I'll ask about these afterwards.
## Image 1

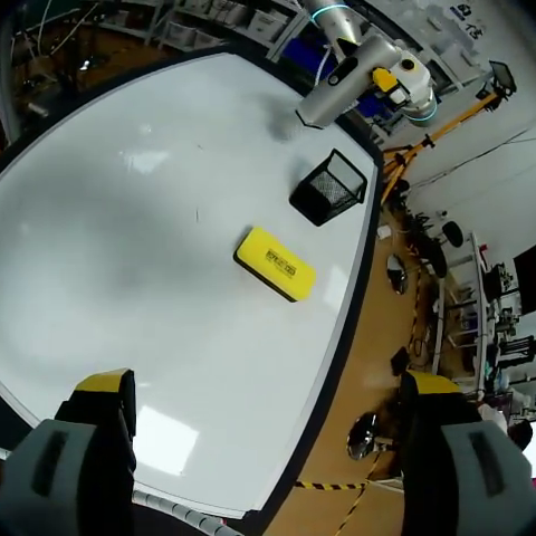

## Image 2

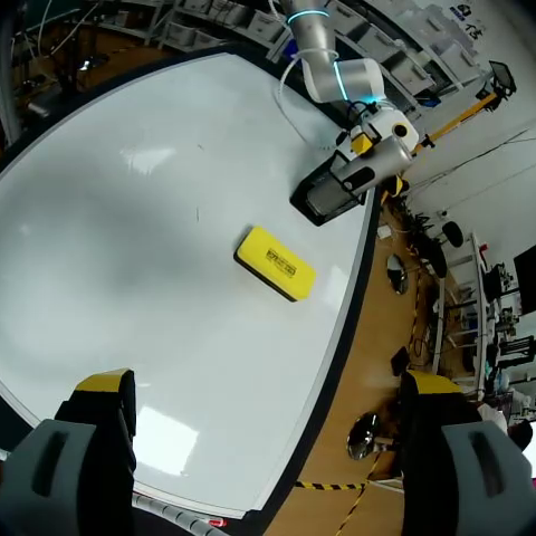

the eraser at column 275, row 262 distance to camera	296 mm
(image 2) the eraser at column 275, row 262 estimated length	110 mm
